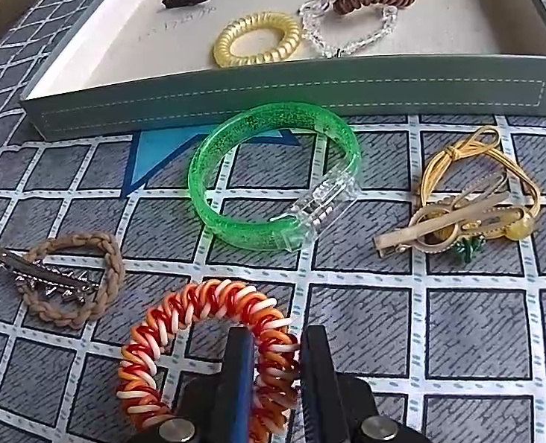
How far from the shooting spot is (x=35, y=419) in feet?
0.513

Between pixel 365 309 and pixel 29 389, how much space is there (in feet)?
0.464

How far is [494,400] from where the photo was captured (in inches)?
5.06

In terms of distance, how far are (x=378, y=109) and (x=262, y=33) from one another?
4.16 inches

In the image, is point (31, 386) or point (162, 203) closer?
point (31, 386)

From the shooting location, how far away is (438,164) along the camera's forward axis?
0.582ft

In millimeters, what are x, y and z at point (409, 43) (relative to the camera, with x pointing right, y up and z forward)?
(77, 101, 239)

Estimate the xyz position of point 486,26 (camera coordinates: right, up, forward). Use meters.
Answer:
(0.129, 0.119, 0.239)

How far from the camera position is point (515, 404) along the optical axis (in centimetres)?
12.6

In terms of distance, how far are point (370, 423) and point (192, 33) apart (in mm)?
278

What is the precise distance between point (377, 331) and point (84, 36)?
276mm

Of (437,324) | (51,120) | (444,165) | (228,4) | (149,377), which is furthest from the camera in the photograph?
(228,4)

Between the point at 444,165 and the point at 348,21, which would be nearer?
the point at 444,165

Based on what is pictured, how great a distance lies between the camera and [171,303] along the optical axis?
135 millimetres

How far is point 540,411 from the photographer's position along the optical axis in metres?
0.122

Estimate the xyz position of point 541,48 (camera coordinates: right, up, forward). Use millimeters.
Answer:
(137, 89, 194)

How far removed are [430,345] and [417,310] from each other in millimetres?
14

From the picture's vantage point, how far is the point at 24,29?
405 millimetres

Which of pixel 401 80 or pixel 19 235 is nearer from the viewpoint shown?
pixel 401 80

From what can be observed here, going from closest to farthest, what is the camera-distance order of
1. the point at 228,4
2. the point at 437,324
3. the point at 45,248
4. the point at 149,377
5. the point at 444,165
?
1. the point at 149,377
2. the point at 437,324
3. the point at 444,165
4. the point at 45,248
5. the point at 228,4

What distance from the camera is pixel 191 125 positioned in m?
0.236

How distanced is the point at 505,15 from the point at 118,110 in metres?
0.235

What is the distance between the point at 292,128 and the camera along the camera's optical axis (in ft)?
0.722
